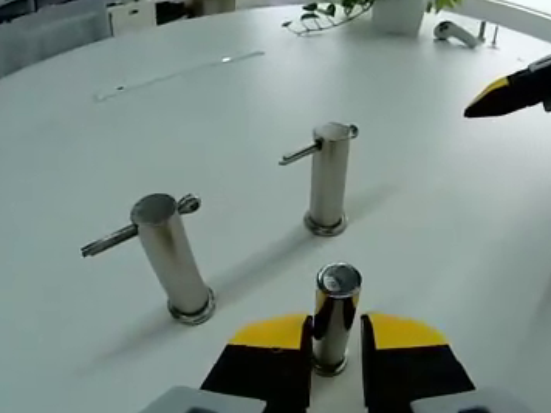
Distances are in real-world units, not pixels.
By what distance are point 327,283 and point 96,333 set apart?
0.129m

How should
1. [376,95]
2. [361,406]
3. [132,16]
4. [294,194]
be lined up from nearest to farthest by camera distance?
[361,406] → [294,194] → [376,95] → [132,16]

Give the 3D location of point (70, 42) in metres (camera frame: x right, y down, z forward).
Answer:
(-0.653, -0.462, 0.766)

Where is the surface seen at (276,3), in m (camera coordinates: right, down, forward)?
(-0.068, -2.229, 3.153)

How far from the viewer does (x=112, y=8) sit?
2.105 metres

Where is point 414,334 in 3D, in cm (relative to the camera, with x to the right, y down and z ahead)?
(3.8, 3.8, 8.3)

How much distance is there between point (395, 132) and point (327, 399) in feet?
0.816

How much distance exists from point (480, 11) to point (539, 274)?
2.339m

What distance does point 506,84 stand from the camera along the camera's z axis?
19.6 cm

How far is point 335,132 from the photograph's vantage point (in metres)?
0.160

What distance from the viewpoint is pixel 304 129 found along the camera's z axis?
300 mm

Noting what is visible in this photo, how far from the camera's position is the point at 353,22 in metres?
0.812

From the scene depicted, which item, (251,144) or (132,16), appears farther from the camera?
(132,16)

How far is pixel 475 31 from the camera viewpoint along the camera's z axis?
0.908 meters

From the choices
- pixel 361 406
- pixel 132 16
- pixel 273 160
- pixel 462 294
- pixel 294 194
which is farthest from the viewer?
pixel 132 16

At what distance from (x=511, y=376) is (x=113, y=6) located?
3.081 m

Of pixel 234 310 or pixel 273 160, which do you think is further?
pixel 273 160

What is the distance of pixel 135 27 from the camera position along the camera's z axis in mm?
2244

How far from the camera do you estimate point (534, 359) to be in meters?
0.113

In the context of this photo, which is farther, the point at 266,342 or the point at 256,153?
the point at 256,153

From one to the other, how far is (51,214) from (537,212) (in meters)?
0.377

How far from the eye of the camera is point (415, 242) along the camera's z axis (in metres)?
0.186

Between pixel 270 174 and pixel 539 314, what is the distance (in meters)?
0.206
